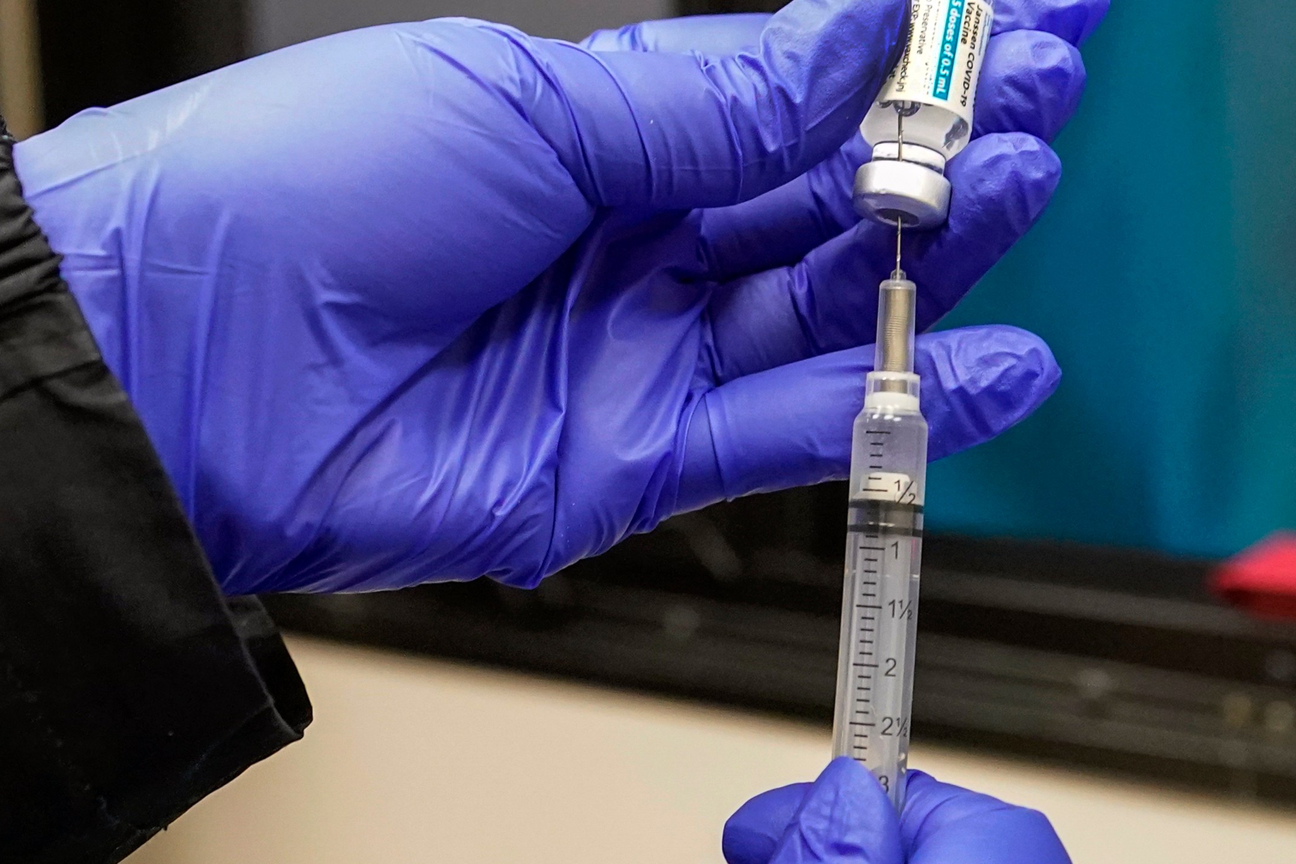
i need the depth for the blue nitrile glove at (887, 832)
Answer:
Approximately 18.3 cm.
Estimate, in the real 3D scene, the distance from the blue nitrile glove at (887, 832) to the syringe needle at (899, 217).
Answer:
Approximately 8.7 cm.
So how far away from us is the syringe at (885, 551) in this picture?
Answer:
Approximately 19.6 cm.
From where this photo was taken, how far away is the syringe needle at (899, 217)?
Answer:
Approximately 19.8 cm.
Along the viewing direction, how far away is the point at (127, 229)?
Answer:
Approximately 19.0 cm.
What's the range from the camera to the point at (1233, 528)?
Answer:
Approximately 27.1 cm.
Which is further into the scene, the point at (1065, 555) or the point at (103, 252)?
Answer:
The point at (1065, 555).
